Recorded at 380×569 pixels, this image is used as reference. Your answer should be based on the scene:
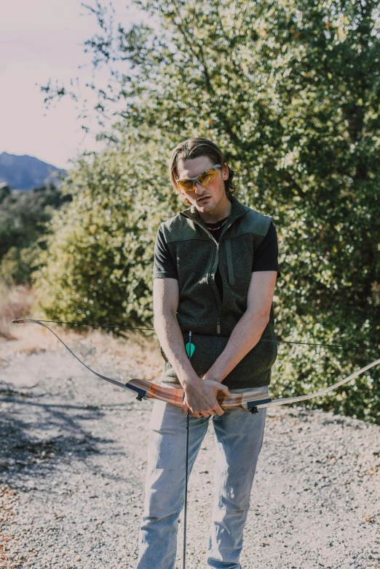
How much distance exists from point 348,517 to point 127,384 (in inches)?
81.7

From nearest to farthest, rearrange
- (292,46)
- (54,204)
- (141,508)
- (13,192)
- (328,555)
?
1. (328,555)
2. (141,508)
3. (292,46)
4. (54,204)
5. (13,192)

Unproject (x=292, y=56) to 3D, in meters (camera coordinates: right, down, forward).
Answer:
(0.95, -2.13, 4.98)

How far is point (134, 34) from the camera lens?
6.11 m

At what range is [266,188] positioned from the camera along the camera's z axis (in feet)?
18.1

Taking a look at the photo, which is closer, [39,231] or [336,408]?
[336,408]

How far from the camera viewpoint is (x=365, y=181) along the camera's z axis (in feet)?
16.4

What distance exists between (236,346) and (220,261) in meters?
0.36

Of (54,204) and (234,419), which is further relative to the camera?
(54,204)

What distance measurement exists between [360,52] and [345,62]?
7.1 inches

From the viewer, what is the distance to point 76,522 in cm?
346

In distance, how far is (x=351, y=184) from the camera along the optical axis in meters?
5.34

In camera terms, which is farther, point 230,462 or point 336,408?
point 336,408

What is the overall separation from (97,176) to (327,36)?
4325 millimetres

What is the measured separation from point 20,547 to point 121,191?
510 cm

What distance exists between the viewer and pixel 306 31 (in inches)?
195

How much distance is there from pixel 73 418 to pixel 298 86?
4.21m

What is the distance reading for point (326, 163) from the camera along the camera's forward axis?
5254 millimetres

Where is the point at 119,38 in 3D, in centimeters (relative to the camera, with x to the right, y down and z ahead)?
(-82, -287, 622)

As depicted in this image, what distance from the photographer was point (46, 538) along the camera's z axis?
3.25 meters

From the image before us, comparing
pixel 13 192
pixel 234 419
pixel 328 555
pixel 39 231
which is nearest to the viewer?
pixel 234 419

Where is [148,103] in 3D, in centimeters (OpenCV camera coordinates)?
(-47, -209, 614)

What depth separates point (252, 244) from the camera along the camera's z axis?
2.24 metres
